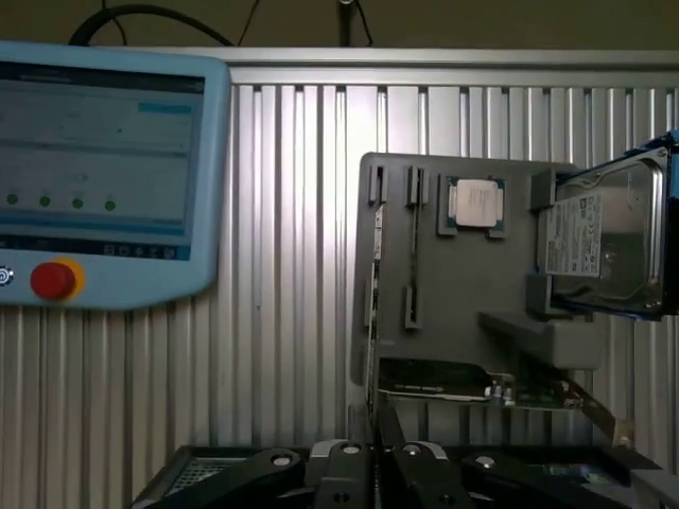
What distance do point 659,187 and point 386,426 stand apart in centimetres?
23.2

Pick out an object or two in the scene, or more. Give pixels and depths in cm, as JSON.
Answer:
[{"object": "blue teach pendant", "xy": [101, 170], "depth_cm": 36.5}, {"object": "silver hard drive", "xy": [605, 244], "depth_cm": 28.7}]

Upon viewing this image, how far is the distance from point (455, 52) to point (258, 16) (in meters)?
1.083

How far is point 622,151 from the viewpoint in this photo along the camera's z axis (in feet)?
1.320

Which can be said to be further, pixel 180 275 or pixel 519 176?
pixel 519 176

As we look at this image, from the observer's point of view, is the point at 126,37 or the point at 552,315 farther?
the point at 126,37

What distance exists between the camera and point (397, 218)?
1.280ft

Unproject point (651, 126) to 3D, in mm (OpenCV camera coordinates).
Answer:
(306, -130, 403)

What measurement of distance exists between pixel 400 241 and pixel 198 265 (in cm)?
18.2

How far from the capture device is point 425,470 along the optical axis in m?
0.097

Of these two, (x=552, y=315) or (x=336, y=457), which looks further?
(x=552, y=315)

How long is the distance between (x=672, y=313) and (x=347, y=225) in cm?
25.2

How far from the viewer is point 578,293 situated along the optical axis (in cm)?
32.0

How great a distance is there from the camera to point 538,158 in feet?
1.312

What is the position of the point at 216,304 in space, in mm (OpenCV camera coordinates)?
(-116, 43, 398)

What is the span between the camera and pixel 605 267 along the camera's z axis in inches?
11.26

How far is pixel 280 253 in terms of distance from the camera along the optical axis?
39.8cm

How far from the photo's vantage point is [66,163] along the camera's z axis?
365 millimetres
